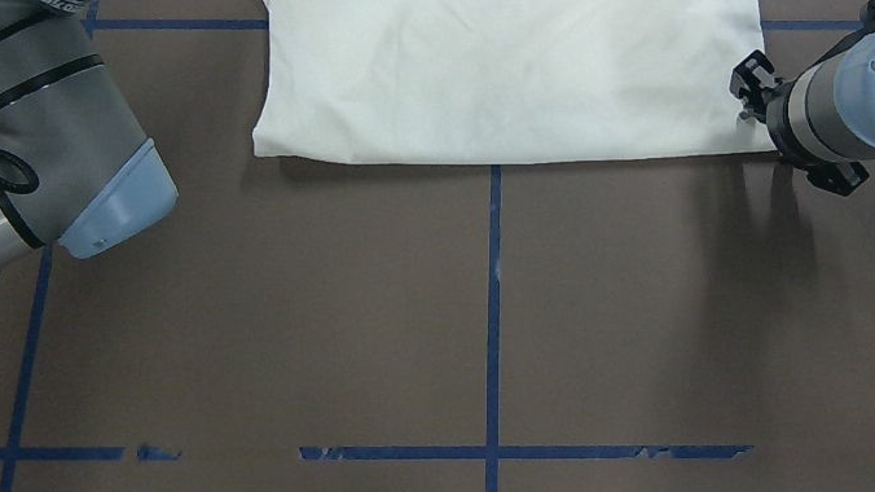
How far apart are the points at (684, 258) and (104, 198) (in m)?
0.491
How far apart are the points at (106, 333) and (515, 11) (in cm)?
47.4
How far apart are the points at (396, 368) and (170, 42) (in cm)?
39.3
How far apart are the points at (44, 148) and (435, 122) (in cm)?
36.7
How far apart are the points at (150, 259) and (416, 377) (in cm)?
26.4
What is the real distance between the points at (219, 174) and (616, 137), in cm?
37.2
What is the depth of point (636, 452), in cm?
76.1
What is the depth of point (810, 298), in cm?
80.8
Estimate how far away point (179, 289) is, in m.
0.802
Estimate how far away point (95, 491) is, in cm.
74.2
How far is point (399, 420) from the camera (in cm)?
76.5
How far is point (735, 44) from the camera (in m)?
0.870
